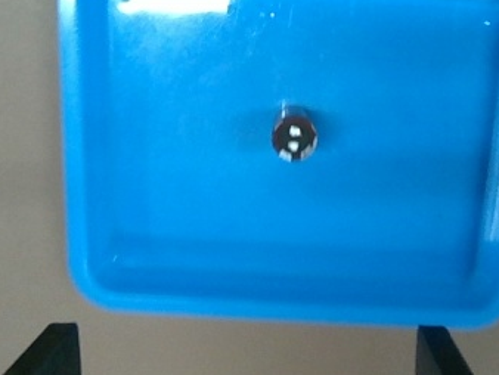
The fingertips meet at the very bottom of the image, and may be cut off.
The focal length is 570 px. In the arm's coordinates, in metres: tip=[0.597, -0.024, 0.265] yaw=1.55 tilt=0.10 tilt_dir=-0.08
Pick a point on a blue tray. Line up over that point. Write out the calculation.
Blue tray: at (415, 61)
Where the gripper would land: (271, 158)
Error right in the image ≈ 0.105 m
Error up in the image ≈ 0.069 m
Image right, in the arm's axes = (cos(yaw), sin(yaw)) = (cos(1.55), sin(1.55)) = (0.021, 1.000)
Image up, in the arm's axes = (-sin(yaw), cos(yaw)) = (-1.000, 0.021)
Move = error right · image right + error up · image up = 0.105 · (0.021, 1.000) + 0.069 · (-1.000, 0.021) = (-0.067, 0.106) m
New position = tip + move = (0.597, -0.024) + (-0.067, 0.106) = (0.530, 0.082) m
Distance to move = √((-0.067)² + 0.106²) = 0.125 m
Already lined up (within 0.02 m)? 0.125 ≥ 0.02, so no
